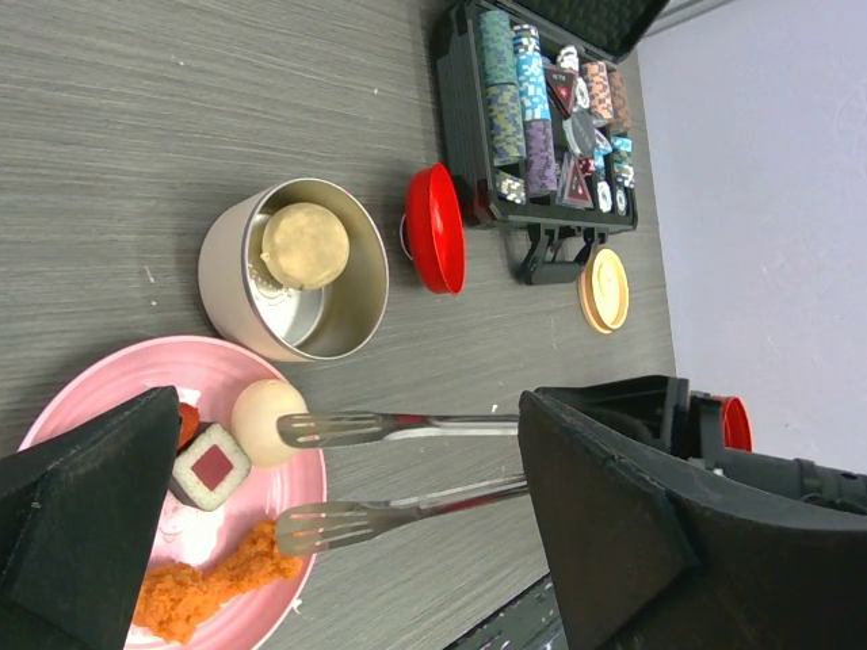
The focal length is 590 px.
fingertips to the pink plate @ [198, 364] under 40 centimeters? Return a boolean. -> true
